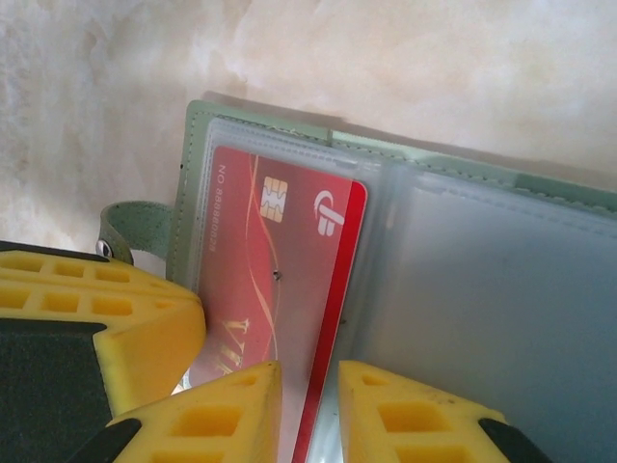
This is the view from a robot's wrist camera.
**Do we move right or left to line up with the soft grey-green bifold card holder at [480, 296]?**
right

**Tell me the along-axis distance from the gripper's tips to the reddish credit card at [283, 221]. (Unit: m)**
approx. 0.025 meters

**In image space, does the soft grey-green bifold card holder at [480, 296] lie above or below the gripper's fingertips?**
above

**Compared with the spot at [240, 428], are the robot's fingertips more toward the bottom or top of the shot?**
top

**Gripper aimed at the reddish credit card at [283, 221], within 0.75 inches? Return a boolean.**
false

